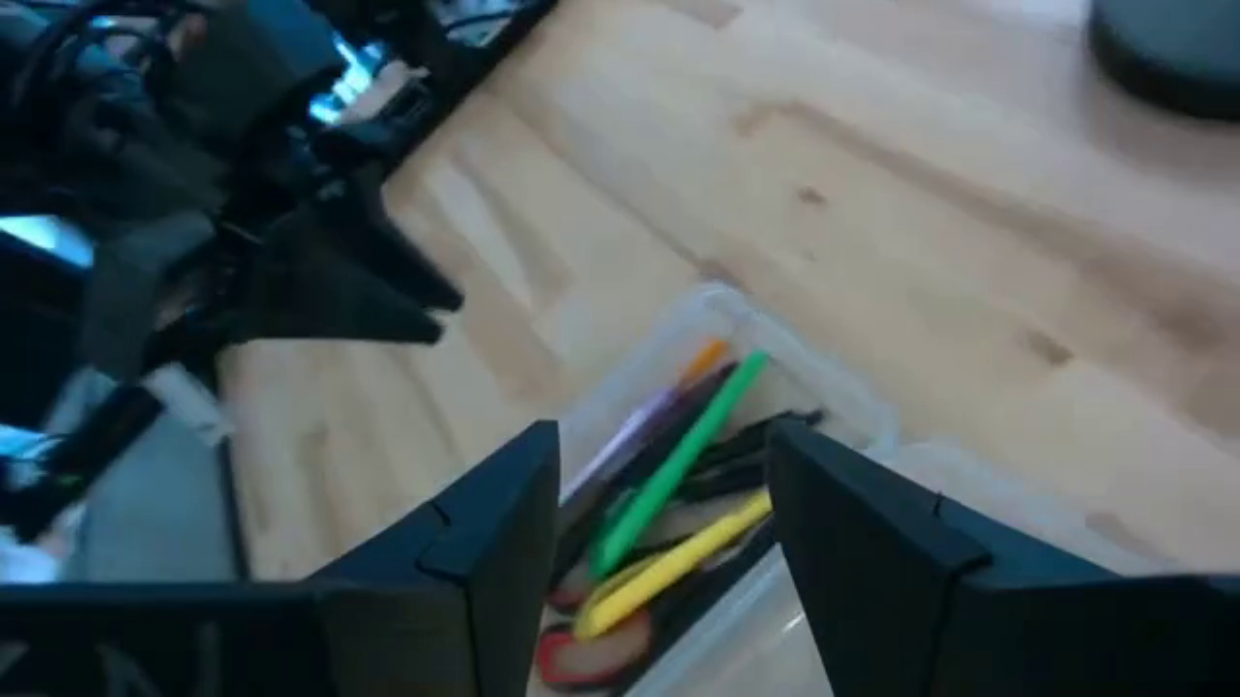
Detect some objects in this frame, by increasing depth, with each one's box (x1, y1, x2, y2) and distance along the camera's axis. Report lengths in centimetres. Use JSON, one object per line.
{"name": "yellow pen", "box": [574, 490, 771, 641], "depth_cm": 28.7}
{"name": "green pen", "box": [591, 350, 769, 579], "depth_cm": 29.7}
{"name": "clear plastic container", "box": [560, 283, 899, 683], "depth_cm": 31.4}
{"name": "purple pen", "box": [560, 387, 680, 507], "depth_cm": 33.0}
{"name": "orange pen", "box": [676, 337, 728, 389], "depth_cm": 34.0}

